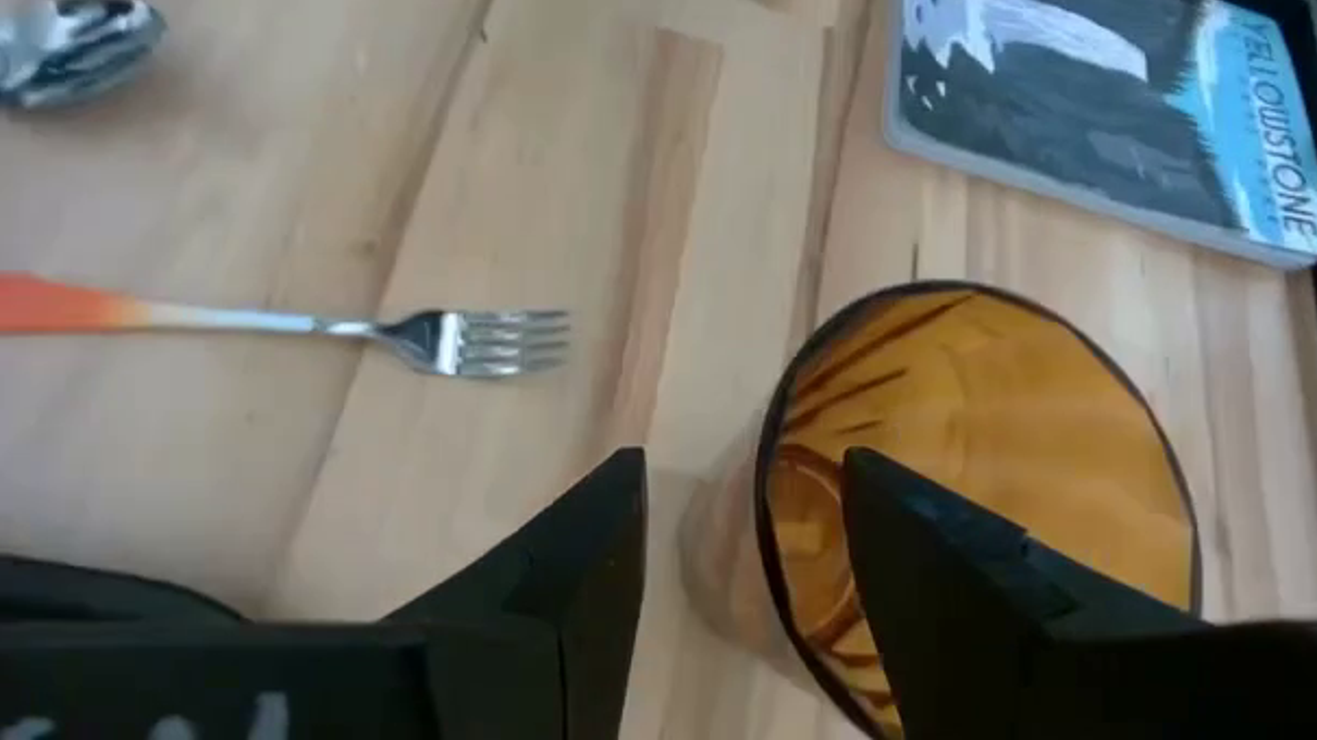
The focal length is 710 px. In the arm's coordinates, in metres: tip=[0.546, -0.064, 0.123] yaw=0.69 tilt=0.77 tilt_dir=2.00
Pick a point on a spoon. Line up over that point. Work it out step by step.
Spoon: at (75, 44)
Spot straight below the gripper: (629, 553)
Offset right in the picture ≈ -0.182 m
Offset up in the picture ≈ 0.147 m
Picture right, in the arm's axes = (cos(yaw), sin(yaw)) = (cos(0.69), sin(0.69)) = (0.771, 0.637)
Picture up, in the arm's axes = (-sin(yaw), cos(yaw)) = (-0.637, 0.771)
Move = offset right * picture right + offset up * picture up = -0.182 * (0.771, 0.637) + 0.147 * (-0.637, 0.771) = (-0.234, -0.003) m
Target = tip + move = (0.546, -0.064) + (-0.234, -0.003) = (0.312, -0.067) m
Length of the move = sqrt((-0.234)^2 + (-0.003)^2) = 0.234 m
Lined up already (within 0.02 m)? 0.234 >= 0.02, so no
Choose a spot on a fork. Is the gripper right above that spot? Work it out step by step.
Fork: at (462, 344)
Spot straight below the gripper: (629, 553)
Offset right in the picture ≈ -0.057 m
Offset up in the picture ≈ 0.063 m
Picture right, in the arm's axes = (cos(yaw), sin(yaw)) = (cos(0.69), sin(0.69)) = (0.771, 0.637)
Picture up, in the arm's axes = (-sin(yaw), cos(yaw)) = (-0.637, 0.771)
Move = offset right * picture right + offset up * picture up = -0.057 * (0.771, 0.637) + 0.063 * (-0.637, 0.771) = (-0.084, 0.012) m
Target = tip + move = (0.546, -0.064) + (-0.084, 0.012) = (0.462, -0.052) m
Length of the move = sqrt((-0.084)^2 + 0.012^2) = 0.085 m
Lined up (within 0.02 m)? 0.085 >= 0.02, so no
